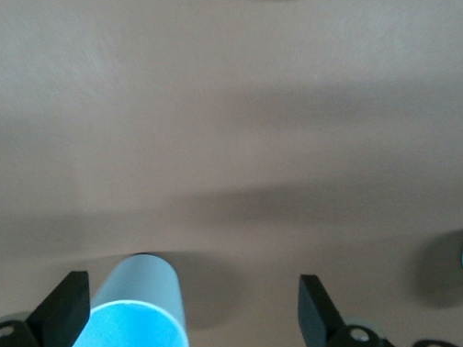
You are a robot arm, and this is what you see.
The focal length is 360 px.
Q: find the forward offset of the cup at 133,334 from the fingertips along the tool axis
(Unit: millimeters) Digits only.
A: 107
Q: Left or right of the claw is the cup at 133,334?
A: left
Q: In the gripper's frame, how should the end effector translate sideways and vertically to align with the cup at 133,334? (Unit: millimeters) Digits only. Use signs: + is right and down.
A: [-55, 86]
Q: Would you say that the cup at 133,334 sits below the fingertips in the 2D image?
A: yes
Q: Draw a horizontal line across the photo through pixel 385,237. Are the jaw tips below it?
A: yes
